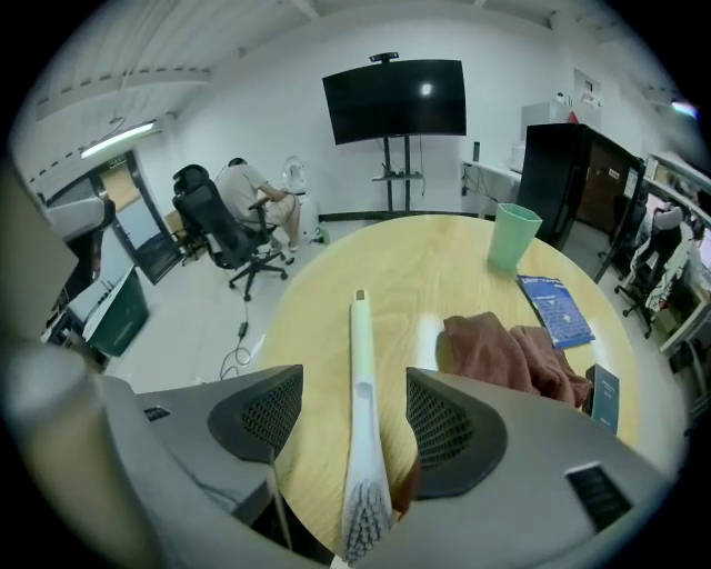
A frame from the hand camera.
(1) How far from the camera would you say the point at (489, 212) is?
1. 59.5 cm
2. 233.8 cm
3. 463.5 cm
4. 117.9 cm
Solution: 2. 233.8 cm
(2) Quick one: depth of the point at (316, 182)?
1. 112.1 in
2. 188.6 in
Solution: 1. 112.1 in
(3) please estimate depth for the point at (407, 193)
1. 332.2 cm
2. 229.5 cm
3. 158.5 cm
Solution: 2. 229.5 cm
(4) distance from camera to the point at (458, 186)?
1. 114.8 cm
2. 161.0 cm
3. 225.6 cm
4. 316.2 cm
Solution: 3. 225.6 cm
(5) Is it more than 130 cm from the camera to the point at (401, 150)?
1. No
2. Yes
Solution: 2. Yes
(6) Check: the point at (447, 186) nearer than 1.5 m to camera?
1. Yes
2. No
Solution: 2. No
